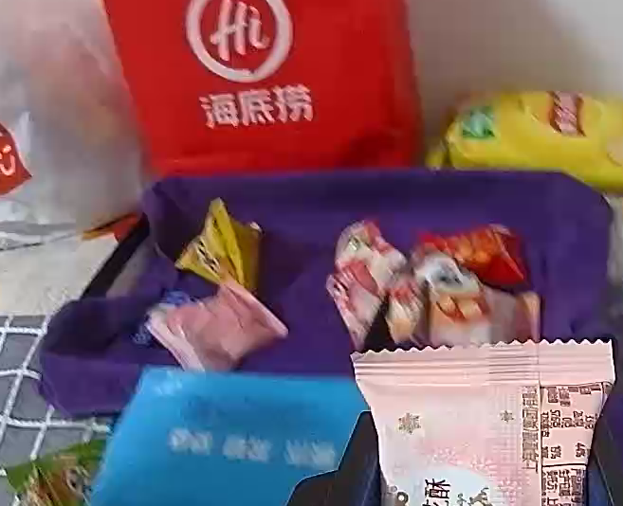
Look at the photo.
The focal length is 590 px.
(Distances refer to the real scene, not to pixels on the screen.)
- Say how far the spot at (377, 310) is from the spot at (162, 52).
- roughly 276 mm
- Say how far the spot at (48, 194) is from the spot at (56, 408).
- roughly 223 mm
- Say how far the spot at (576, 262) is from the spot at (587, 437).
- roughly 249 mm
